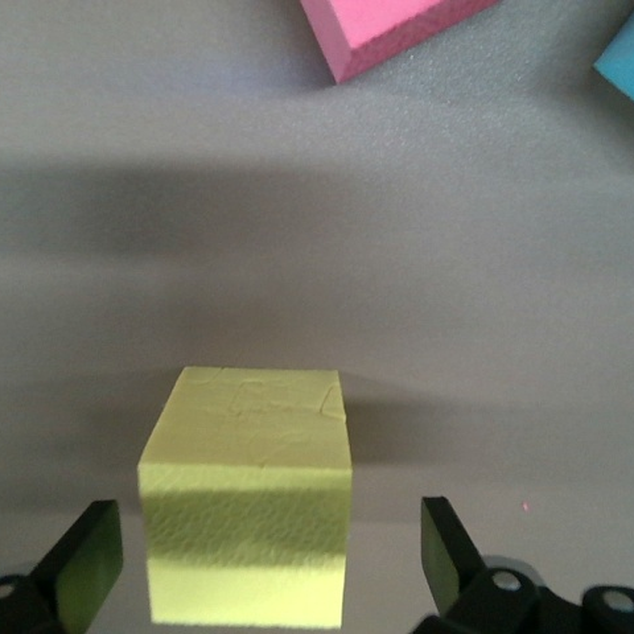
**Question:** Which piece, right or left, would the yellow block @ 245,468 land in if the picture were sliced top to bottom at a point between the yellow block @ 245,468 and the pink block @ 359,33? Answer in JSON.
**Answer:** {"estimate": "left"}

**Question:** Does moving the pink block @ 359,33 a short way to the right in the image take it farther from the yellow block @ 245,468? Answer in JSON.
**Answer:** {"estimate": "yes"}

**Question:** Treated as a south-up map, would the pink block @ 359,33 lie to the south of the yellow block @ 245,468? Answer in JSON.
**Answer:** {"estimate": "yes"}

